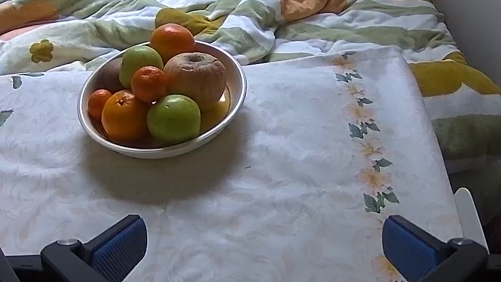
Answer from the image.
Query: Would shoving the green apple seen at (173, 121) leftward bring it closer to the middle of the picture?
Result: No
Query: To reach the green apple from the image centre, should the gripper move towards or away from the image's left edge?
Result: Towards
